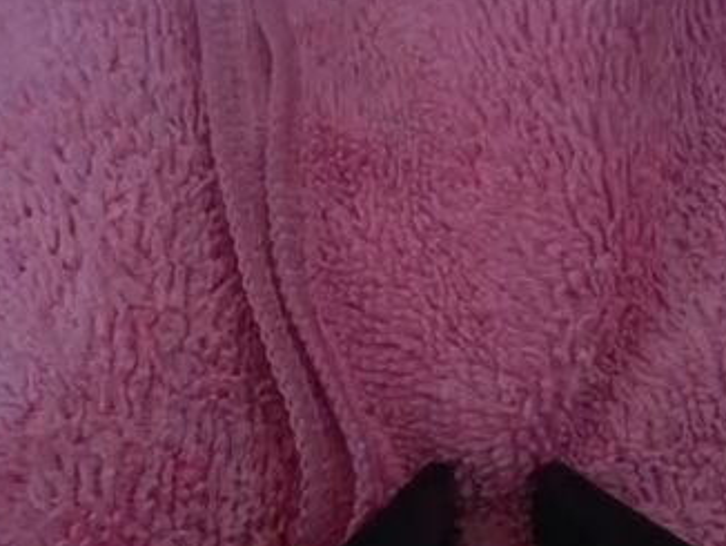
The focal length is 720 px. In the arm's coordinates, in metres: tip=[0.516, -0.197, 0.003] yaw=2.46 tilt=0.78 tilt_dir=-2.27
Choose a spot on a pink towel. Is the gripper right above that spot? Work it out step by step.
Pink towel: pixel (205, 241)
Where the gripper would land: (508, 506)
Error right in the image ≈ -0.046 m
Error up in the image ≈ 0.038 m
Image right, in the arm's axes = (cos(yaw), sin(yaw)) = (cos(2.46), sin(2.46)) = (-0.777, 0.630)
Image up, in the arm's axes = (-sin(yaw), cos(yaw)) = (-0.630, -0.777)
Move = error right × image right + error up × image up = -0.046 × (-0.777, 0.630) + 0.038 × (-0.630, -0.777) = (0.012, -0.059) m
New position = tip + move = (0.516, -0.197) + (0.012, -0.059) = (0.528, -0.256) m
Distance to move = √(0.012² + (-0.059)²) = 0.060 m
Lined up (within 0.02 m)? 0.060 ≥ 0.02, so no
